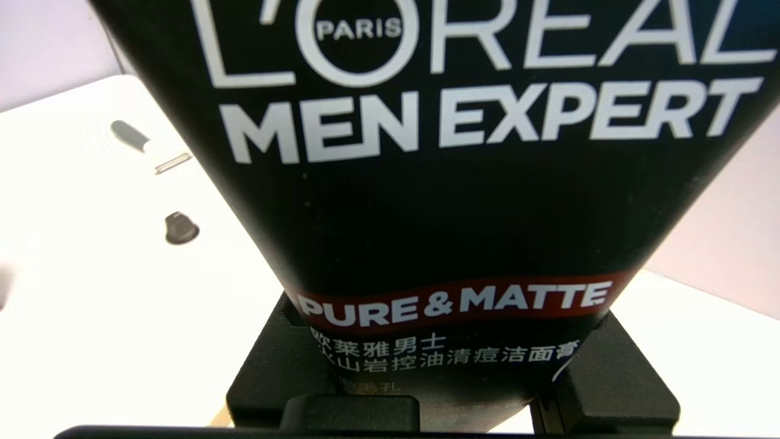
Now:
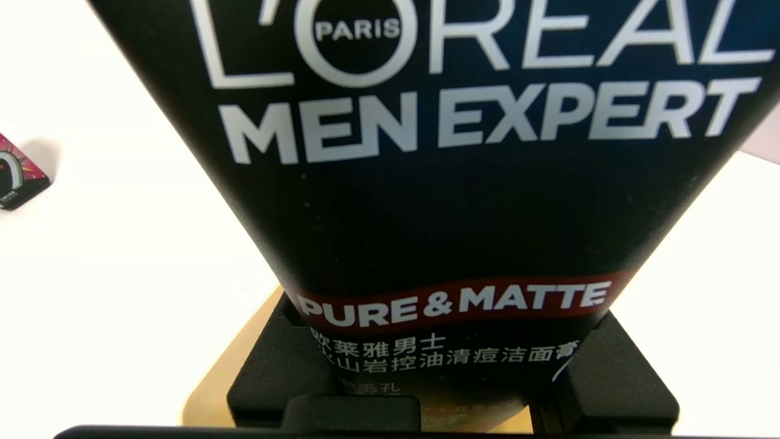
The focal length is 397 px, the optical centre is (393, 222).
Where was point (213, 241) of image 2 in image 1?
[164, 358]
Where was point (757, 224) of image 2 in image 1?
[630, 318]
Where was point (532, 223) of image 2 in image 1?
on the gripper
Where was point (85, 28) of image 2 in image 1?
[53, 155]
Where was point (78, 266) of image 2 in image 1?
[23, 392]
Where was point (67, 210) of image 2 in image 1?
[18, 334]
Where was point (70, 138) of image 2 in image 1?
[29, 261]
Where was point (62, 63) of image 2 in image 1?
[27, 188]
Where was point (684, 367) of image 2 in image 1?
out of view
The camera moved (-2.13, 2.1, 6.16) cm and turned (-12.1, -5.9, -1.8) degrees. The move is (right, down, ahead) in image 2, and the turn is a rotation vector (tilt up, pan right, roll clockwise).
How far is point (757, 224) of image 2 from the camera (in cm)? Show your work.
Same point in image 1: (630, 318)
Lens distortion: small
Without the rotation = (630, 318) rotated by (12.1, 5.9, 1.8) degrees = (679, 244)
Disparity in x = 679 − 757 = -78 px
Pixels from centre = 679 − 393 = 286 px
Depth = (focal length × move right − pixels from centre × move ahead) ÷ disparity = (397 × (-2.13) − 286 × 6.16) ÷ (-78) = (-845.61 − 1761.76) ÷ (-78) = -2607.37 ÷ (-78) = 33.4 cm
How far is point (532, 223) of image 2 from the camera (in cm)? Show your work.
Same point in image 1: it moves with the camera, so can't triangulate
Estimated depth ≈ 7.1 cm
